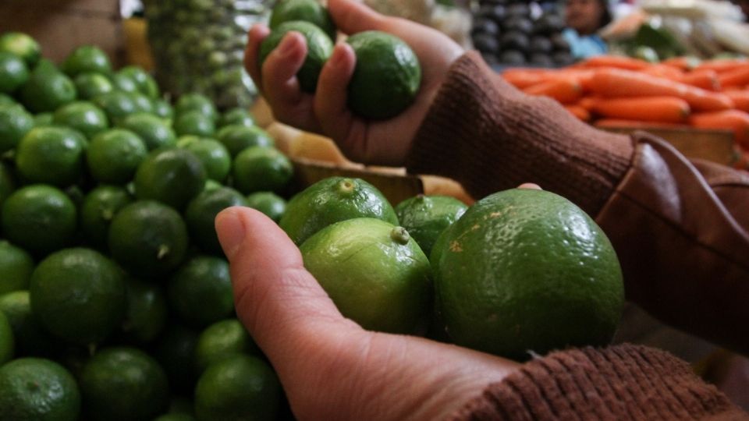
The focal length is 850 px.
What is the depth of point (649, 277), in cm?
47.7
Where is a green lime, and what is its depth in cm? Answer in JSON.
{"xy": [527, 276], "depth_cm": 25.9}
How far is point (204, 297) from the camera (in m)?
0.479
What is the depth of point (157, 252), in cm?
47.3
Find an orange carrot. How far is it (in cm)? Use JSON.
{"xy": [644, 109], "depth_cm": 91.0}
